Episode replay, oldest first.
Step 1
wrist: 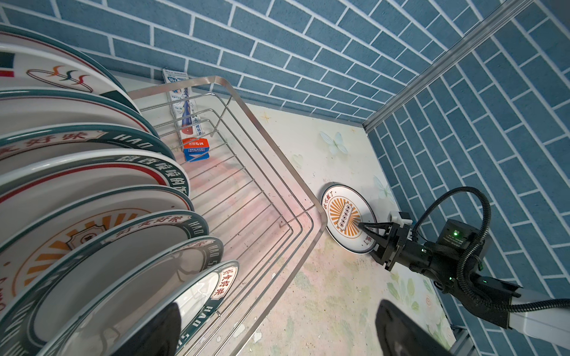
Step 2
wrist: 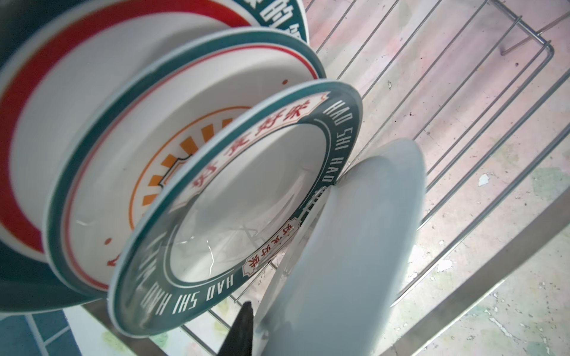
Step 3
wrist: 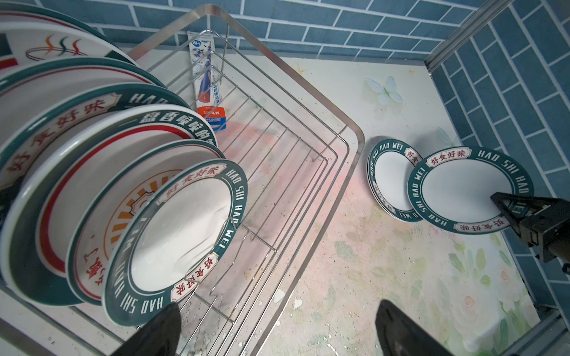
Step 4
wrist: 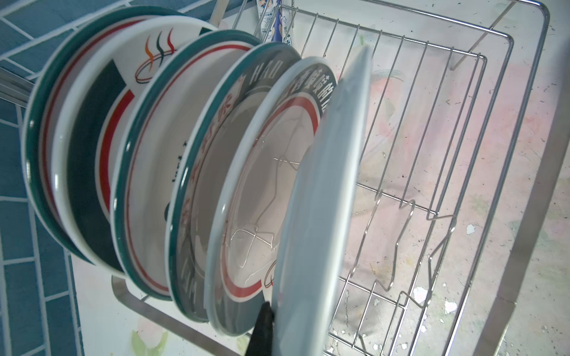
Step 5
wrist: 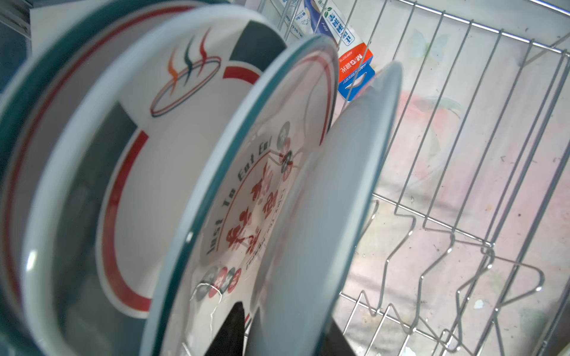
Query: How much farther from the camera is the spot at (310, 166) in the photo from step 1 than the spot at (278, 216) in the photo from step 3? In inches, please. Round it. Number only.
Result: 8
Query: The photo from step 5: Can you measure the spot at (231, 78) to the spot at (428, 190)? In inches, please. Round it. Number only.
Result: 10
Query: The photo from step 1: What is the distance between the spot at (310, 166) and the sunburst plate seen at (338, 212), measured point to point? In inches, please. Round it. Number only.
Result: 6
